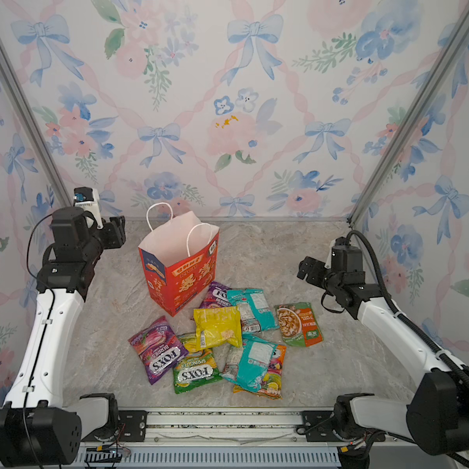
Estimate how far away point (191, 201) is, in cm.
120.4
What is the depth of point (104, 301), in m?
0.99
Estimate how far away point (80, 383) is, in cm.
82.7
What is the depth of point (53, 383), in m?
0.41
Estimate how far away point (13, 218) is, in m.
0.86
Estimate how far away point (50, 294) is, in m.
0.48
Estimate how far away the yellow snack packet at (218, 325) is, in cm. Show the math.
Actual size ~ 10.8 cm
Opposite edges: (217, 307), (219, 343)
Size in the image = sqrt((219 - 217)**2 + (343 - 307)**2) = 36 px
Focal length ~ 290 px
Distance from the camera = focal length * actual size / size in the image = 290 * 10.8 / 36 = 87.0 cm
